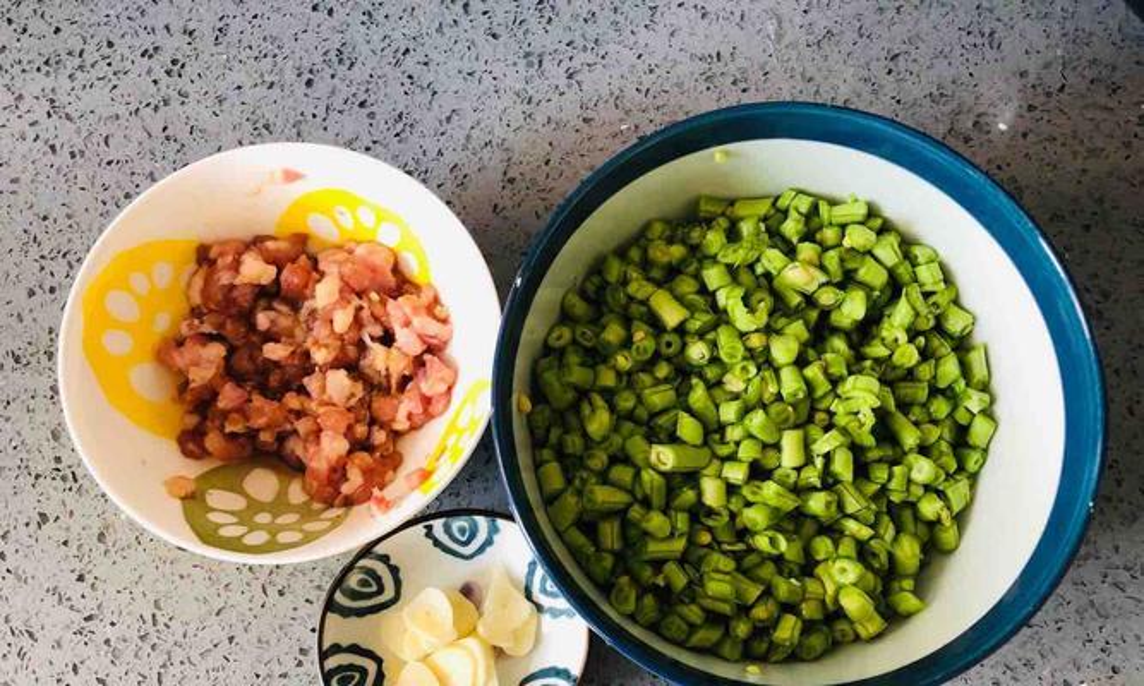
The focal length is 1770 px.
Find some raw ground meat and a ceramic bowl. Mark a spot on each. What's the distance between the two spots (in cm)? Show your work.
Raw ground meat: at (309, 361), depth ~ 49.8 cm
Ceramic bowl: at (155, 304), depth ~ 49.3 cm
Gap across the image ~ 4.5 cm
Depth gap = 49.8 - 49.3 = 0.5 cm
Straight-line distance = sqrt(gap across the image**2 + depth gap**2) = sqrt(4.5**2 + 0.5**2) = 4.5 cm
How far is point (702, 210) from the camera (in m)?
0.492
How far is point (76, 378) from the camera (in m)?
0.473
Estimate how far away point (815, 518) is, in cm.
47.6
